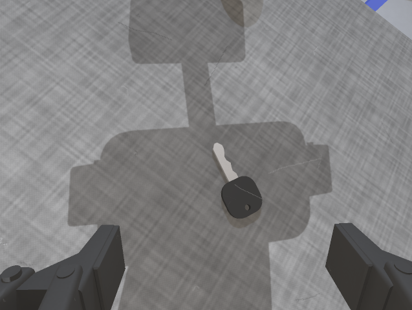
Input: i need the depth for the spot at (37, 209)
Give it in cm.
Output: 14.0cm
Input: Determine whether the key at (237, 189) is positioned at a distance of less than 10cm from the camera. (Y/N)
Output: N
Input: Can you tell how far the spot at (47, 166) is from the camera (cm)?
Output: 14.7cm
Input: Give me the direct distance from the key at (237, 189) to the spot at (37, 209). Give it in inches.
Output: 4.6in
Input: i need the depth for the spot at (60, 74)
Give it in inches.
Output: 6.4in
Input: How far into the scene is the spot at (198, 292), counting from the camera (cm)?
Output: 14.8cm
